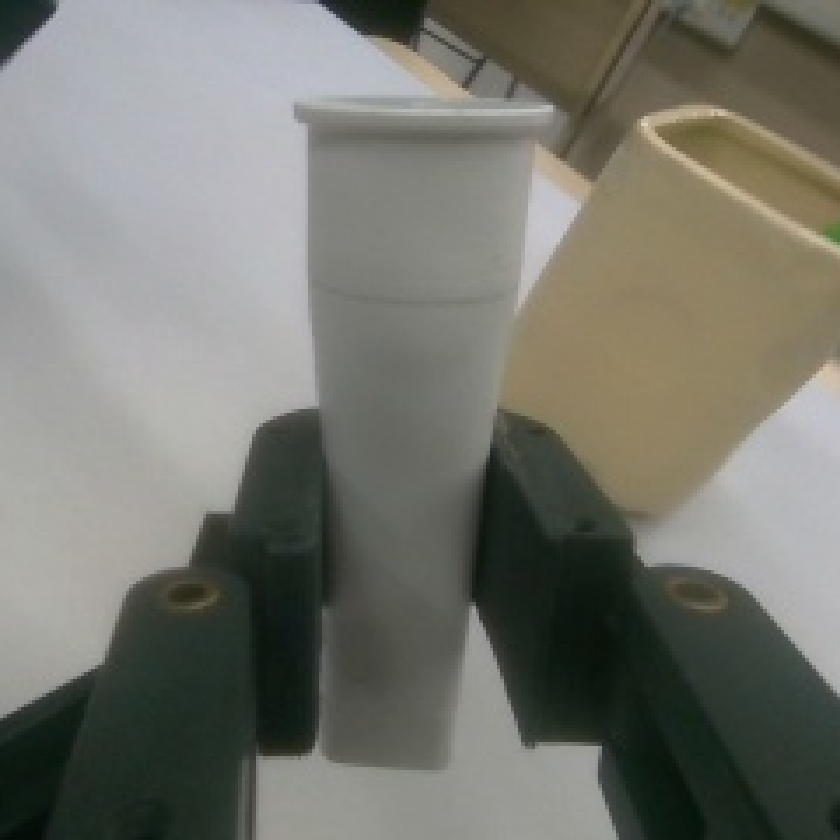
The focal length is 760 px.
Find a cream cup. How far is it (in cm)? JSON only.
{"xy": [694, 299], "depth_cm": 21.5}
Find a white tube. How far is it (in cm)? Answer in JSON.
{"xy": [407, 351], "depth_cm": 7.8}
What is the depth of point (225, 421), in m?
0.242
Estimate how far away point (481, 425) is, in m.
0.084
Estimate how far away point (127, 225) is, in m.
0.299
